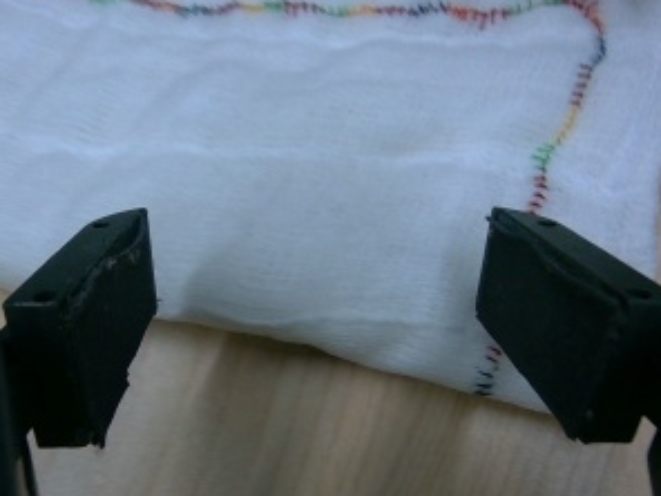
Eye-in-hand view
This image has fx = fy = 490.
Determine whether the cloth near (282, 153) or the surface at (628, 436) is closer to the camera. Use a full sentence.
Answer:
Looking at the cloth near (282, 153) and the surface at (628, 436), the camera sits closer to the surface at (628, 436).
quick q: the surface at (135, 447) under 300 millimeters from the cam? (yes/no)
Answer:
yes
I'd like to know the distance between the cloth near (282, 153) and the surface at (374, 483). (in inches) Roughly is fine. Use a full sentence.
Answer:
The segment joining the cloth near (282, 153) and the surface at (374, 483) has a length of 3 inches.
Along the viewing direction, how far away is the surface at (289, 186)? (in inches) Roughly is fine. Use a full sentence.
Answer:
The surface at (289, 186) lies at roughly 5 inches from the camera.
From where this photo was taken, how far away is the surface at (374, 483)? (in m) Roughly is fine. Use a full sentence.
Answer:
Looking through the camera, the surface at (374, 483) is about 0.11 meters away.
